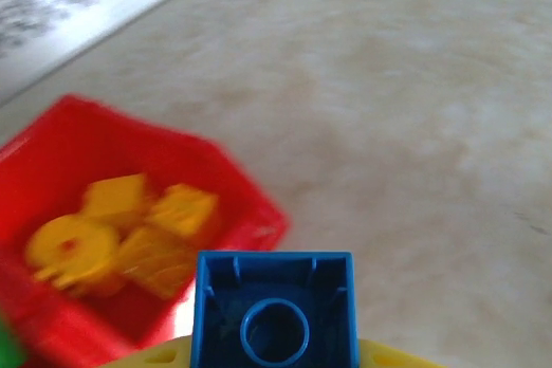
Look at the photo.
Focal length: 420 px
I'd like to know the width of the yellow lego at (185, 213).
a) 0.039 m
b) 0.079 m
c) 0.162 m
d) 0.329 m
a
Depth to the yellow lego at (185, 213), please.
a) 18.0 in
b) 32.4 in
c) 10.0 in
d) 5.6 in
c
